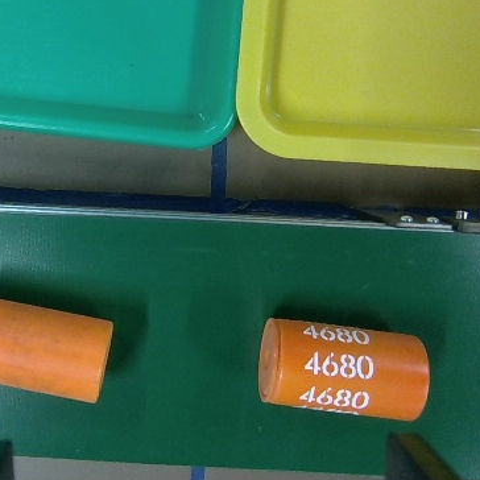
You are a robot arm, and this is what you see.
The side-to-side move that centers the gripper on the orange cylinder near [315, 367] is 3 inches right.
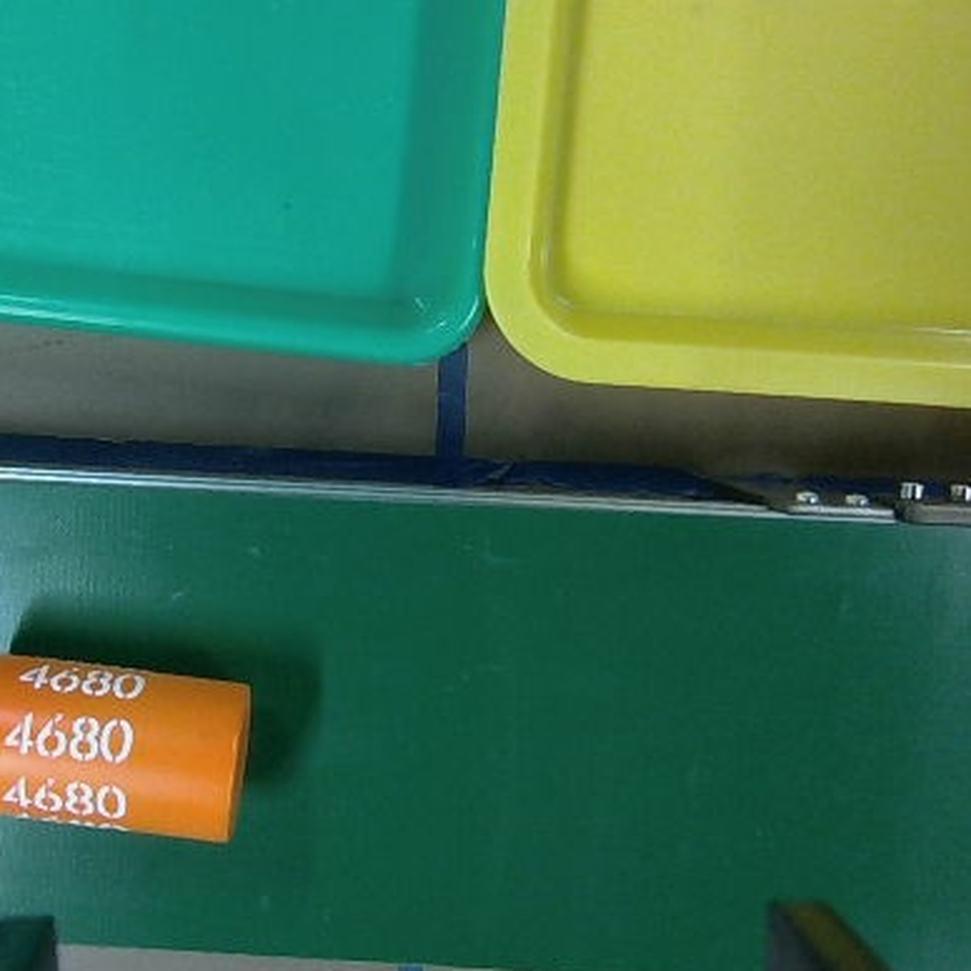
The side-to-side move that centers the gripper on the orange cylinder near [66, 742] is 3 inches left.
